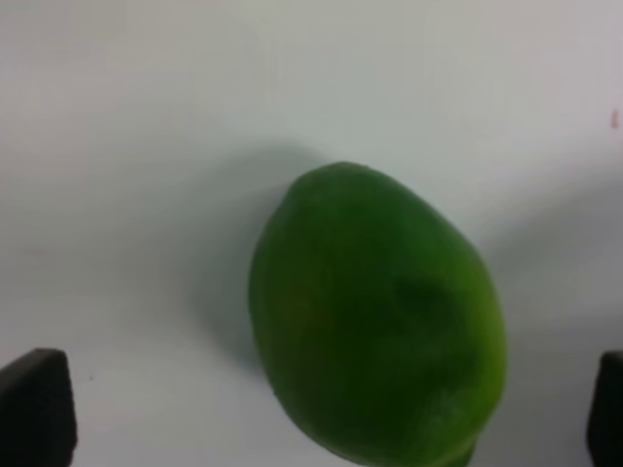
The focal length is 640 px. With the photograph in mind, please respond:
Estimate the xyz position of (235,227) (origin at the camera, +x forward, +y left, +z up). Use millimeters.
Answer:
(209, 25, 2)

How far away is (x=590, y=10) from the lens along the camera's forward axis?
21.0 centimetres

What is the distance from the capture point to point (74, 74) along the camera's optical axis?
0.667 feet

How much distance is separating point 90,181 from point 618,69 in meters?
0.174

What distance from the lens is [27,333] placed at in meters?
0.203

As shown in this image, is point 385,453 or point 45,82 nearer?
point 385,453

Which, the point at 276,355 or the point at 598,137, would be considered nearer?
the point at 276,355

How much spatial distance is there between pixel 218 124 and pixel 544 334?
0.414 feet

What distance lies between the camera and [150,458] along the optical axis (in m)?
0.204

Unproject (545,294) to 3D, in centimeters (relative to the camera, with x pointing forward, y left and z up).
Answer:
(21.1, -7.6, -2.0)

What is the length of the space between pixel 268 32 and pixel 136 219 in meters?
0.074

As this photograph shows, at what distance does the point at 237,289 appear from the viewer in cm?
20.8

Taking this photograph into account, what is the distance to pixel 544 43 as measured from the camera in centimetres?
21.0

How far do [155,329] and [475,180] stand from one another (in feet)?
0.375

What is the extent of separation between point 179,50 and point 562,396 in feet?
0.548

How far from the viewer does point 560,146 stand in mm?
211

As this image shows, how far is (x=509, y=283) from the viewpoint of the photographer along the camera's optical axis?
0.211 meters

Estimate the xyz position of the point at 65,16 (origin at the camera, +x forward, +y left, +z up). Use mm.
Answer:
(202, 77, 68)

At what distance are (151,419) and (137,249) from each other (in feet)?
0.176

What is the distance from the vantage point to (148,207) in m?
0.207

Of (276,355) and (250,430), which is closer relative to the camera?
(276,355)
